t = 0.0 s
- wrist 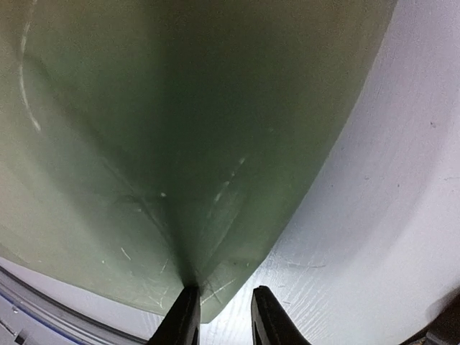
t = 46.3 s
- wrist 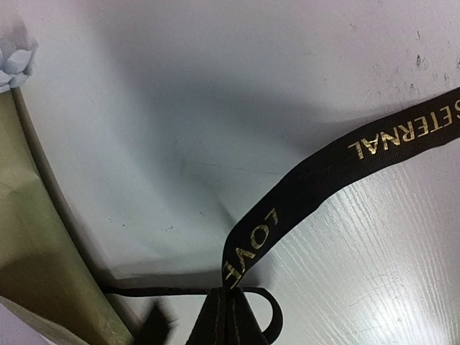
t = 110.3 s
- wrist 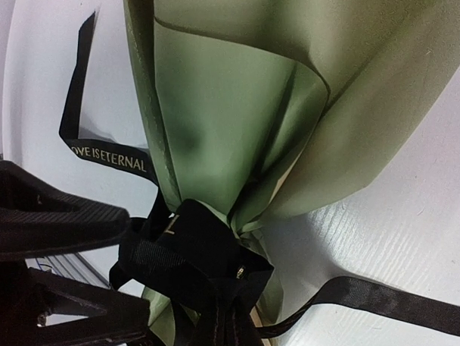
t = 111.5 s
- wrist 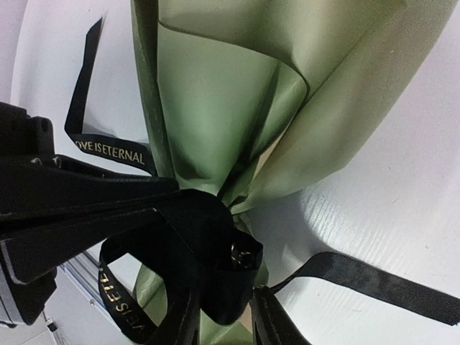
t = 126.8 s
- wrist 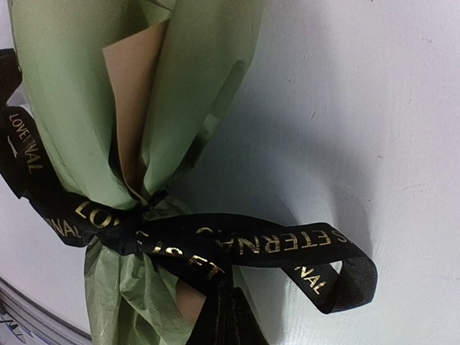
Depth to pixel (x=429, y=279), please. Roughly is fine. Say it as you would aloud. Twelve centimetres.
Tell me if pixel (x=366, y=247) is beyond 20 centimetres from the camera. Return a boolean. False
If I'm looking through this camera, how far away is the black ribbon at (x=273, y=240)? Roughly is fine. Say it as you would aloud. Ten centimetres.
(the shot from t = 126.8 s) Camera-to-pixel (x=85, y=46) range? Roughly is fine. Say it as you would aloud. Seven centimetres.
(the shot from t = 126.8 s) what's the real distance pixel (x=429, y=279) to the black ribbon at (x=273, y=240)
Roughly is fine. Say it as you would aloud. Thirteen centimetres.
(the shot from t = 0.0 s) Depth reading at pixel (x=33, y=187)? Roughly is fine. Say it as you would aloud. Ten centimetres.
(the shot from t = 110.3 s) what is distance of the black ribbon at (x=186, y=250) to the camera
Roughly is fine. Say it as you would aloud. Nine centimetres.
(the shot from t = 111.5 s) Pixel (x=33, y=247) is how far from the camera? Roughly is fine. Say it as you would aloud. Seven centimetres.
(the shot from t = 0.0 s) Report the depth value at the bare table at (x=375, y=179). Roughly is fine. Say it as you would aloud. Seven centimetres.
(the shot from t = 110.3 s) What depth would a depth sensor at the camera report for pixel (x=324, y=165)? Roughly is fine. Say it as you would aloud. Nine centimetres.
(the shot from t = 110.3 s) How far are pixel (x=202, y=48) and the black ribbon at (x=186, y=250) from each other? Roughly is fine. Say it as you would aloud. Seven centimetres.
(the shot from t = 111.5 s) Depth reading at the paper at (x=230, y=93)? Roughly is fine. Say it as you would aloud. Nine centimetres.
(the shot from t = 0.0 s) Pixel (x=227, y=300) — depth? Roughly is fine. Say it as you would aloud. Twelve centimetres.
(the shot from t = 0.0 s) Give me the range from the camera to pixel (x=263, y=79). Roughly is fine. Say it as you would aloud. Six centimetres.
